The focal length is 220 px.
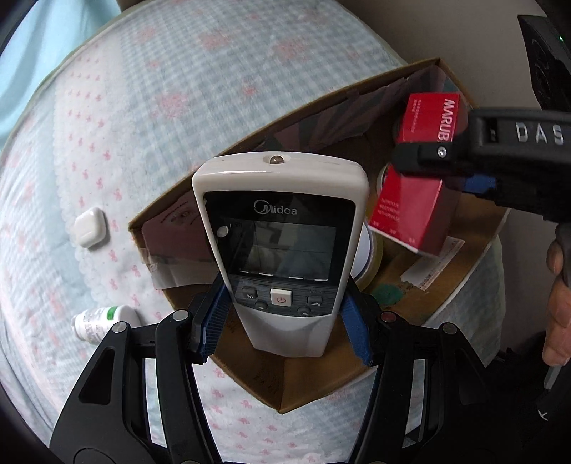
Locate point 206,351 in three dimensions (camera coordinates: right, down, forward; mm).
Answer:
(-31, 51, 70)

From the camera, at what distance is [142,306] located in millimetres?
223

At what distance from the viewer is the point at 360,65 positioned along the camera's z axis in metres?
0.283

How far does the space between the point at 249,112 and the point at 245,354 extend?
271 millimetres

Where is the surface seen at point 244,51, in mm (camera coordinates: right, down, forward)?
(-66, -268, 269)

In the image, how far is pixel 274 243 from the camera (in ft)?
0.283

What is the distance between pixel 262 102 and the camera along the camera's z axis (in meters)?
0.261

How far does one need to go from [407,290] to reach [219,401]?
273mm

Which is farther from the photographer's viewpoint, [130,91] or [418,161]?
[130,91]

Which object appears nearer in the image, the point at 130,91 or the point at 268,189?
the point at 268,189

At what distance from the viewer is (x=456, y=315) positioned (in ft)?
0.779

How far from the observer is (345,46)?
286 millimetres

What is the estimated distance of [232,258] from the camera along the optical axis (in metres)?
0.093

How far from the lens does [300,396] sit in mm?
131

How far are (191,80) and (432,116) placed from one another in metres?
0.312

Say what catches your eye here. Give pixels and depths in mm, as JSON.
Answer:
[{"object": "remote control", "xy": [281, 228], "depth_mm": 82}, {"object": "open cardboard box", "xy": [321, 386], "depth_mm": 130}]

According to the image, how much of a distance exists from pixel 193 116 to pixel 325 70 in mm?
207

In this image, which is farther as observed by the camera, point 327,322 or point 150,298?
point 150,298
